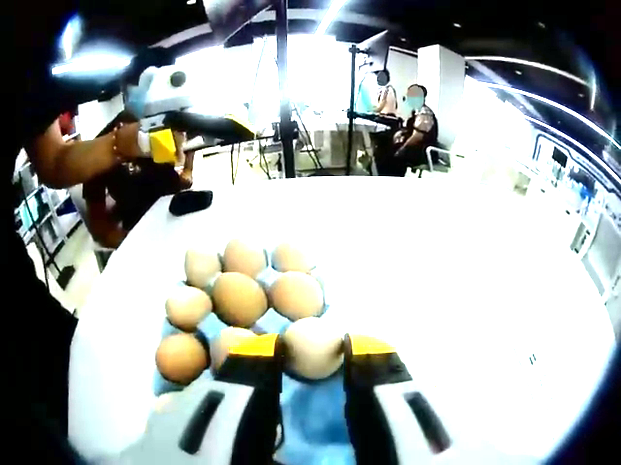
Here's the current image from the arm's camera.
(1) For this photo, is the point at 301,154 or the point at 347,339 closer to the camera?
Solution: the point at 347,339
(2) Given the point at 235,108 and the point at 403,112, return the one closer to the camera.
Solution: the point at 403,112
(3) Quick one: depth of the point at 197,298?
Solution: 14 cm
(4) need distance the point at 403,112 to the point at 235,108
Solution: 322 cm
